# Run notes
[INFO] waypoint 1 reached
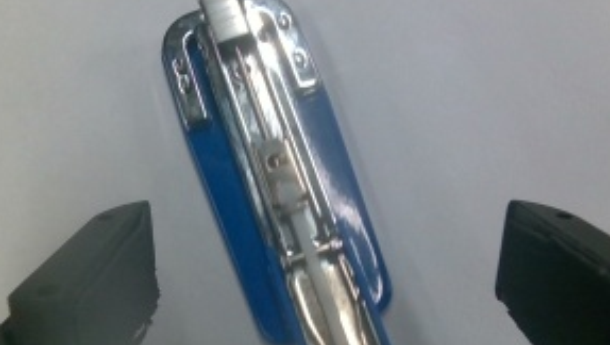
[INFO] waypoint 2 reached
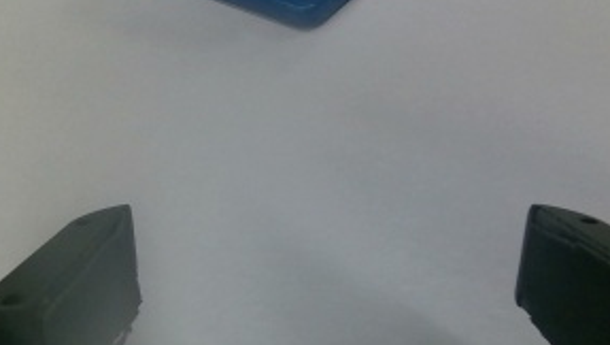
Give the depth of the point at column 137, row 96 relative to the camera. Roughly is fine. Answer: 214 mm
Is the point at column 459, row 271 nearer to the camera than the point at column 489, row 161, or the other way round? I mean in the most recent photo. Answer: the point at column 459, row 271
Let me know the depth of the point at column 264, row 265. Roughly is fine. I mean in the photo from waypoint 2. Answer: 153 mm
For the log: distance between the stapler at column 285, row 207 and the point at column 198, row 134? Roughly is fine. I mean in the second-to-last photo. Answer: 49 mm
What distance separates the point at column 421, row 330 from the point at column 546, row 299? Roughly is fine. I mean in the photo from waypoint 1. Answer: 82 mm
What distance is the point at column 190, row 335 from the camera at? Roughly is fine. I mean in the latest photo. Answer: 141 mm
